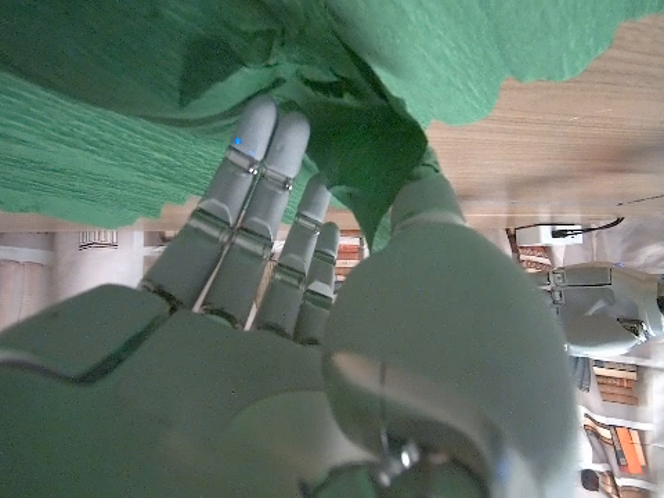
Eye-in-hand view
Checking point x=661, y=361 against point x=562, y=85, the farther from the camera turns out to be point x=661, y=361.
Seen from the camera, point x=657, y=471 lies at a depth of 852 millimeters.
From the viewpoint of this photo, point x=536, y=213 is 662 millimeters away.
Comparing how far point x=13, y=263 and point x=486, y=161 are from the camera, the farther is point x=13, y=263.
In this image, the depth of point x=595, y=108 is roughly 238 millimeters.
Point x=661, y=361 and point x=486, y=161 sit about 945 millimeters from each other.
